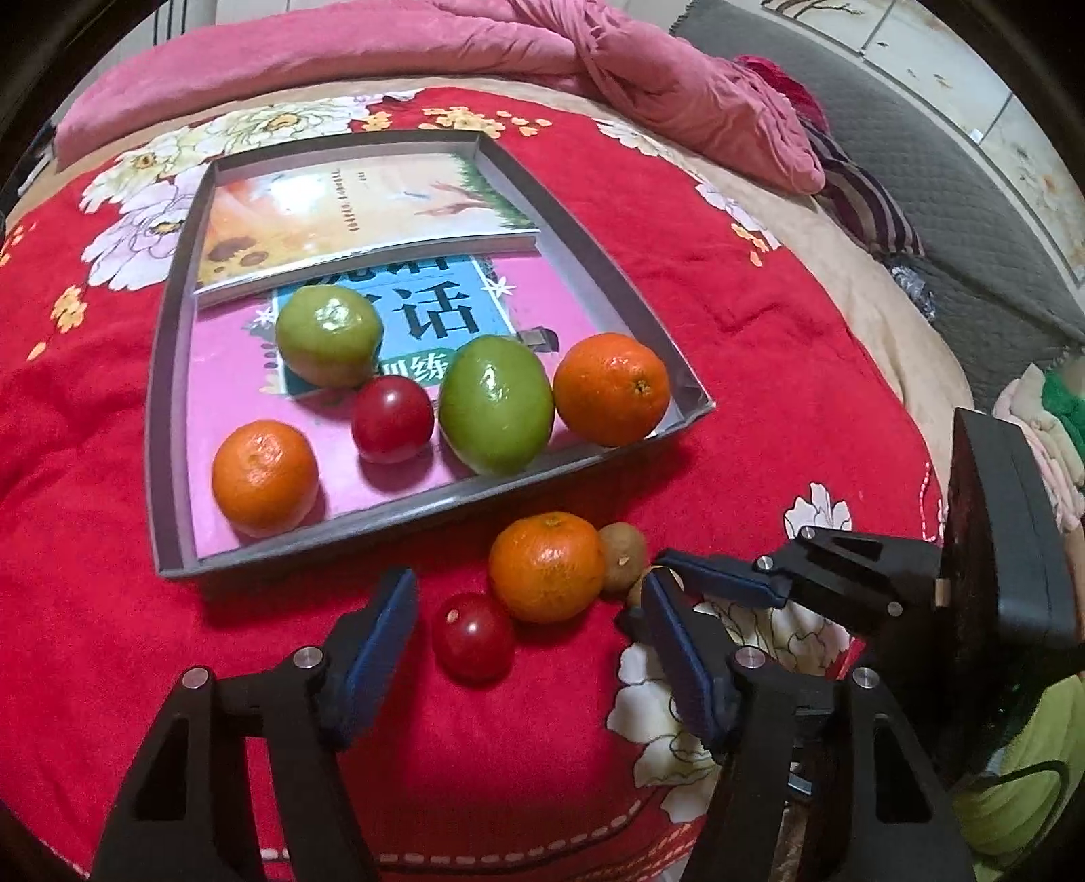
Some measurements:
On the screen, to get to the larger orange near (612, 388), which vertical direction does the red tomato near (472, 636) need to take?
up

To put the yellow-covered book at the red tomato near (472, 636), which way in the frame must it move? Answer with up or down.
down

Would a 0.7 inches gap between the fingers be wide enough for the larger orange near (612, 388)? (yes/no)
no

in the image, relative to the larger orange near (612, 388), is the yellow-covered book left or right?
left

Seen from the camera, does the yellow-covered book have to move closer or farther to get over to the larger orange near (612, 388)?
closer

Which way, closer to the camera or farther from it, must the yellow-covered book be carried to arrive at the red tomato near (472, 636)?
closer

